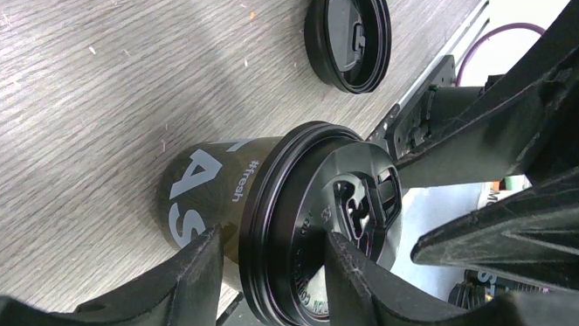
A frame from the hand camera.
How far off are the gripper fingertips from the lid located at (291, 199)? Approximately 2.7 centimetres.
